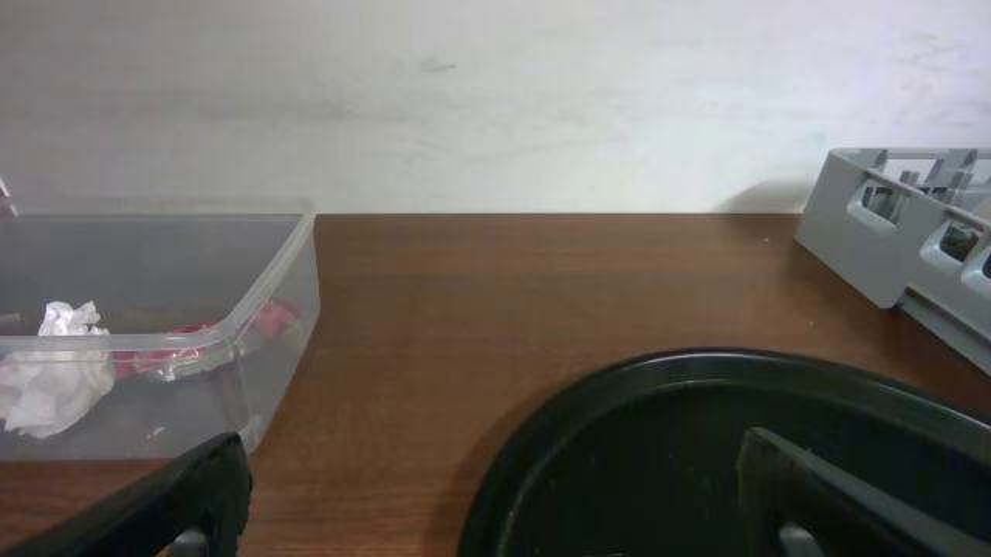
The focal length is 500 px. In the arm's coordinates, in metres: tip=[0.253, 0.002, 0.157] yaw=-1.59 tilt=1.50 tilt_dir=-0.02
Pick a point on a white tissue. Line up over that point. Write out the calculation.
White tissue: at (53, 381)
Where the gripper would land: below the picture
Gap right in the picture ≈ -0.222 m
Gap up in the picture ≈ 0.128 m
Picture right, in the arm's axes = (cos(yaw), sin(yaw)) = (cos(-1.59), sin(-1.59)) = (-0.019, -1.000)
Picture up, in the arm's axes = (-sin(yaw), cos(yaw)) = (1.000, -0.019)
Move = gap right · picture right + gap up · picture up = -0.222 · (-0.019, -1.000) + 0.128 · (1.000, -0.019) = (0.132, 0.220) m
Target = tip + move = (0.253, 0.002) + (0.132, 0.220) = (0.385, 0.222) m
Length of the move = √(0.132² + 0.220²) = 0.257 m
Lined up already (within 0.02 m)? 0.257 ≥ 0.02, so no
